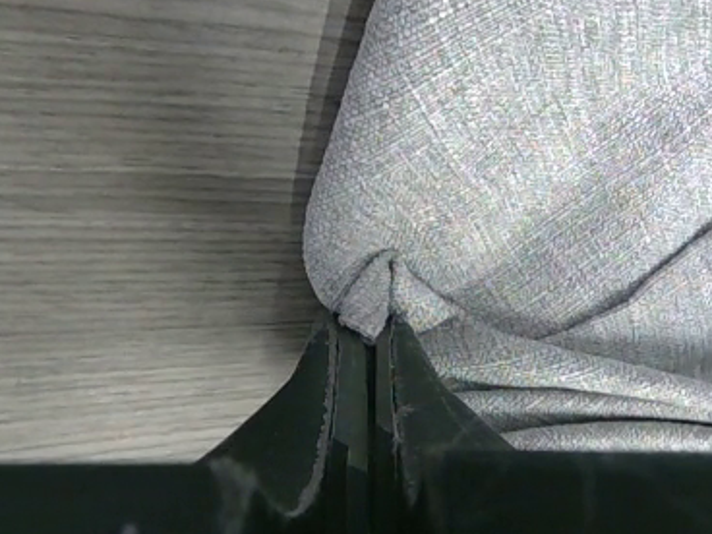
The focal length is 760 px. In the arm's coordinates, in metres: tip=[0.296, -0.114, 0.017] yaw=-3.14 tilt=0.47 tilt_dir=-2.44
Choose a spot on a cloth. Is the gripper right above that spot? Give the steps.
Cloth: pixel (664, 157)
Spot straight below the gripper: (366, 329)
Error right in the picture ~ 0.061 m
Error up in the picture ~ 0.029 m
Picture right, in the arm's axes = (cos(yaw), sin(yaw)) = (cos(-3.14), sin(-3.14)) = (-1.000, -0.002)
Picture up, in the arm's axes = (-sin(yaw), cos(yaw)) = (0.002, -1.000)
Move = error right * picture right + error up * picture up = 0.061 * (-1.000, -0.002) + 0.029 * (0.002, -1.000) = (-0.061, -0.029) m
New position = tip + move = (0.296, -0.114) + (-0.061, -0.029) = (0.235, -0.143) m
Length of the move = sqrt((-0.061)**2 + (-0.029)**2) = 0.068 m
Lined up (within 0.02 m)? 0.068 >= 0.02, so no
